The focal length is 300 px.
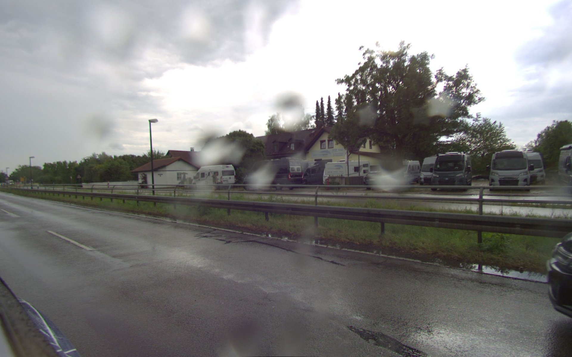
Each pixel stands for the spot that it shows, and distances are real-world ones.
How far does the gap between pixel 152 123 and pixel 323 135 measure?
23.2 meters

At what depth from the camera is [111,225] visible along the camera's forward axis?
10136 mm

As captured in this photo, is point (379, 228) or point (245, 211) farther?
point (245, 211)

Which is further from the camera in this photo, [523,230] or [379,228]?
[379,228]

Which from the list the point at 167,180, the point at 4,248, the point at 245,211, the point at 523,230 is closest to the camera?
the point at 523,230

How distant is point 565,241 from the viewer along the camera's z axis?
603 centimetres

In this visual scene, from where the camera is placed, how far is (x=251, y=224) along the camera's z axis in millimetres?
9412

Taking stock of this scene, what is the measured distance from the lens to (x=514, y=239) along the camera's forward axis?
6.52 metres

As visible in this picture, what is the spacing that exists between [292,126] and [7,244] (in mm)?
67004

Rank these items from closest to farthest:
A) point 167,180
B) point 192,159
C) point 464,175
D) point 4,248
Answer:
point 4,248
point 464,175
point 167,180
point 192,159

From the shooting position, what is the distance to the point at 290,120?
7466 centimetres

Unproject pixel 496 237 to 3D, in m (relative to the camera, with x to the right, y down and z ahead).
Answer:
(4.82, 1.32, 6.66)

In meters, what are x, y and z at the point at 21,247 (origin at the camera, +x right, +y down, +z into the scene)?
(-5.97, 1.57, 6.82)

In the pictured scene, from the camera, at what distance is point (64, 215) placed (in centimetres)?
1400

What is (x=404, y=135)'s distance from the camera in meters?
24.1

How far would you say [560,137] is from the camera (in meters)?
25.0

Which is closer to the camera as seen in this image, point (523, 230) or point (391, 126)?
point (523, 230)

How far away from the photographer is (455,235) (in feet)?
24.1

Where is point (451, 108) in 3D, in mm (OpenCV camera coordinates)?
(9744, -3858, 17020)

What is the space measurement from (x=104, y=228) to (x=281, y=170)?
1939cm

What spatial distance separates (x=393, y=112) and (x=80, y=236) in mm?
19742

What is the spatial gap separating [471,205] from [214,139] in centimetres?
3260

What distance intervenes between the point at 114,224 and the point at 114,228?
4.99 ft
